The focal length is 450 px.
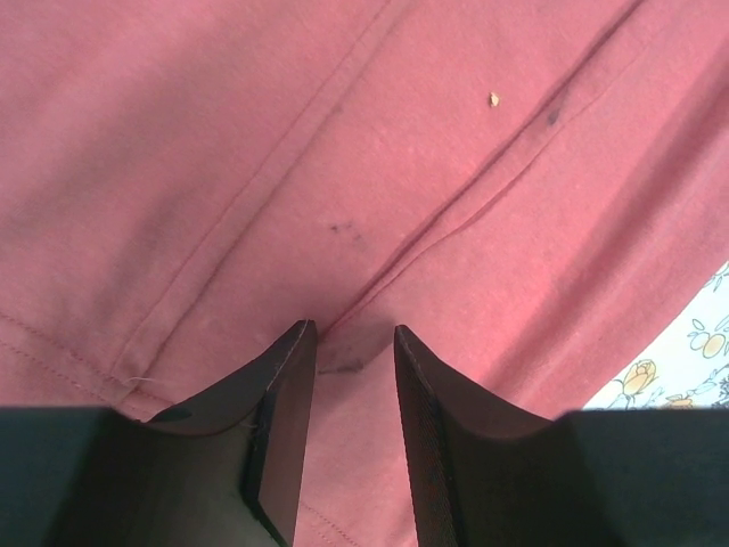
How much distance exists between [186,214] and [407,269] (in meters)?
0.072

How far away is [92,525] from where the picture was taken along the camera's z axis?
3.1cm

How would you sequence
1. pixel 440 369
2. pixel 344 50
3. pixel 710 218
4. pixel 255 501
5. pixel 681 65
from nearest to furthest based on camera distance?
pixel 255 501, pixel 440 369, pixel 344 50, pixel 681 65, pixel 710 218

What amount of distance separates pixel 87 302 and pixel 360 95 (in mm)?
101

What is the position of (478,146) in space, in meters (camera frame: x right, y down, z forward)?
(0.039, -0.041, 0.141)

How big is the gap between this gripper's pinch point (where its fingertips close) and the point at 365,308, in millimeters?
10

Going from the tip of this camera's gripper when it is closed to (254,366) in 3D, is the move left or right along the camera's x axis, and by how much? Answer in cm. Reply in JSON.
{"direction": "left", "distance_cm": 2.2}

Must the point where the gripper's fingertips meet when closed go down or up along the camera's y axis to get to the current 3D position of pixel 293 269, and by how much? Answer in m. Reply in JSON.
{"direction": "up", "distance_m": 0.021}

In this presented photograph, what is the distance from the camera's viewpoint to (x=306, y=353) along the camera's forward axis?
12.5cm

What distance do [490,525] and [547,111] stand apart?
13.1 centimetres

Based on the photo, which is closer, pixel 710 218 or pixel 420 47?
pixel 420 47

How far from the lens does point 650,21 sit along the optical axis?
0.136 m

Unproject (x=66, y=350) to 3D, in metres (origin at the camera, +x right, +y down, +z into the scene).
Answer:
(-0.090, 0.023, 0.137)

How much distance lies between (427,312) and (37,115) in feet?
0.422

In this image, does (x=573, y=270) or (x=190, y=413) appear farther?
(x=573, y=270)

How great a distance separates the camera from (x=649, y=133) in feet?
0.497

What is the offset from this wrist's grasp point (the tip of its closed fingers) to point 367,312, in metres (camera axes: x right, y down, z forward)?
(0.005, -0.006, 0.005)

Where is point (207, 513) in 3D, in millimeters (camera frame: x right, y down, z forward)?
(-18, 28, 53)

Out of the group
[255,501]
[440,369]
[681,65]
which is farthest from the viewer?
[681,65]

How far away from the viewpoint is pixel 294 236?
13.9 cm

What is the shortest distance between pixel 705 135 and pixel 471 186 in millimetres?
90

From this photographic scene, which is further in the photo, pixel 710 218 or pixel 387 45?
pixel 710 218

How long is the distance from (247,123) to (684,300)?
0.608 feet

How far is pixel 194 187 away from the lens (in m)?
0.127

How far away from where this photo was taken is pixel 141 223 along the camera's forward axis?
0.418 feet

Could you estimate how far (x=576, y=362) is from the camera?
0.183 meters

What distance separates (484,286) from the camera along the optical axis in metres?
0.161
